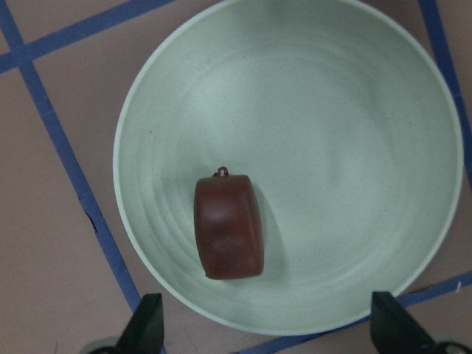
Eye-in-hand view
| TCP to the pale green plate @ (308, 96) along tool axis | 2.3 inches |
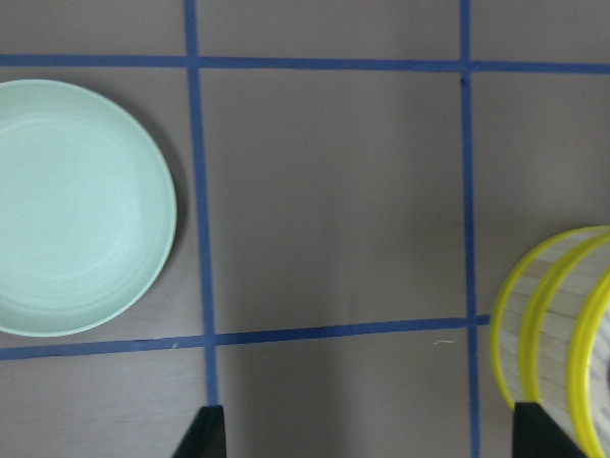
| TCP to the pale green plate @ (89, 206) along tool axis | 9.5 inches |
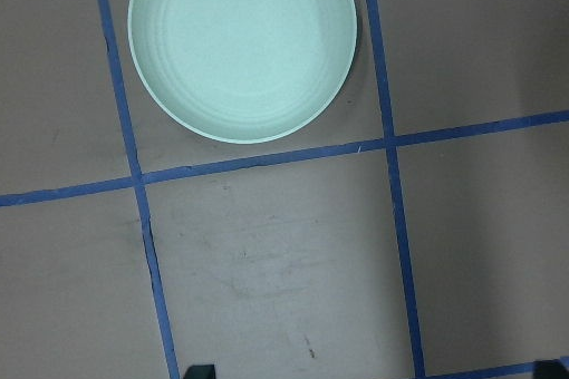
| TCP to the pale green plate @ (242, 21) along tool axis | 13.0 inches |
